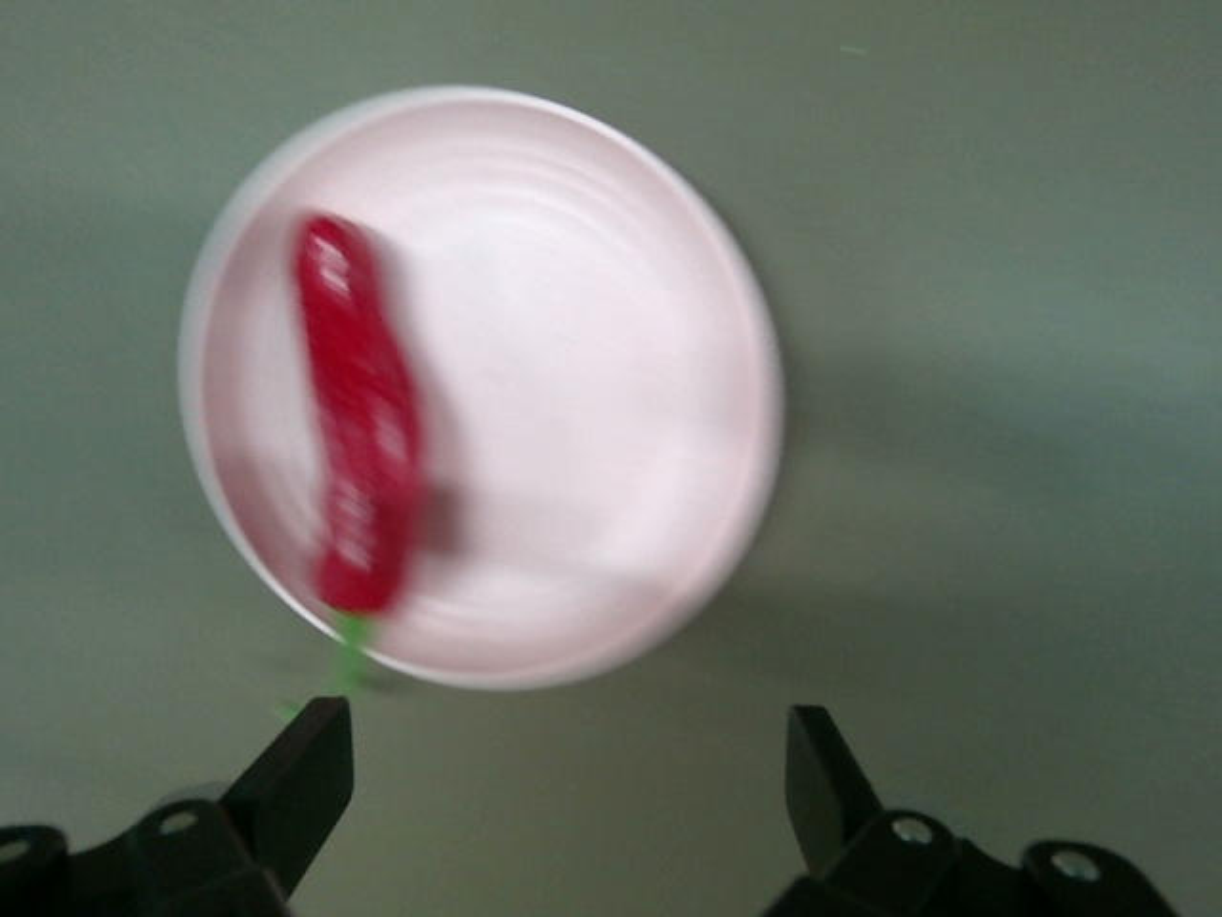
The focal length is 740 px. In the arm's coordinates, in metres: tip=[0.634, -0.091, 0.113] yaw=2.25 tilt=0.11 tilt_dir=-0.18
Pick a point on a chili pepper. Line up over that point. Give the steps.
Chili pepper: pixel (358, 442)
Where the gripper would land: (611, 594)
Gap right in the image ≈ -0.083 m
Gap up in the image ≈ 0.058 m
Image right, in the arm's axes = (cos(yaw), sin(yaw)) = (cos(2.25), sin(2.25)) = (-0.628, 0.778)
Image up, in the arm's axes = (-sin(yaw), cos(yaw)) = (-0.778, -0.628)
Move = gap right × image right + gap up × image up = -0.083 × (-0.628, 0.778) + 0.058 × (-0.778, -0.628) = (0.007, -0.101) m
Goal = tip + move = (0.634, -0.091) + (0.007, -0.101) = (0.641, -0.192) m
Distance to move = √(0.007² + (-0.101)²) = 0.101 m
Lined up already (within 0.02 m)? 0.101 ≥ 0.02, so no
